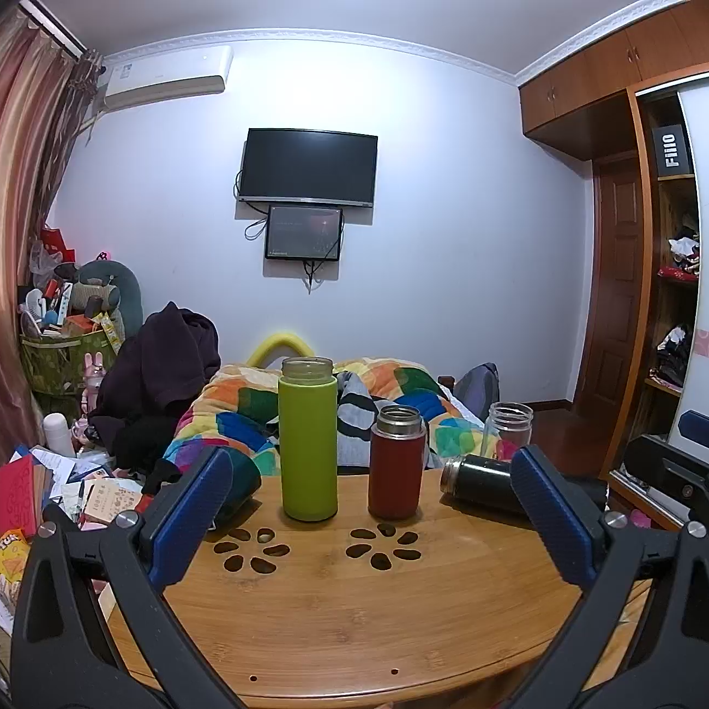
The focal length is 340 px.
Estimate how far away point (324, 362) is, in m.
0.34
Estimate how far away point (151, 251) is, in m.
1.56
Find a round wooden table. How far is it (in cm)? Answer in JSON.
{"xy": [350, 611], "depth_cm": 21.7}
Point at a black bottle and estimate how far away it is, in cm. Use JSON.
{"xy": [481, 483], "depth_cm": 36.2}
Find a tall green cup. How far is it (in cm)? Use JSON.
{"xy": [308, 439], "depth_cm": 33.0}
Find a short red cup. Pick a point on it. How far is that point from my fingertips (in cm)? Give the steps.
Where the fingertips would meet: at (371, 439), depth ≈ 13.1 cm
Short red cup: at (397, 470), depth ≈ 34.9 cm
Forward = object depth − fingertip depth = 34.9 − 13.1 = 21.8 cm
Right of the fingertips ≈ 2.7 cm
Down from the fingertips ≈ 9.4 cm
Total distance = √(forward² + right² + down²) = √(21.8² + 2.7² + 9.4²) = 23.9 cm
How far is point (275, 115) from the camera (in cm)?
153.4
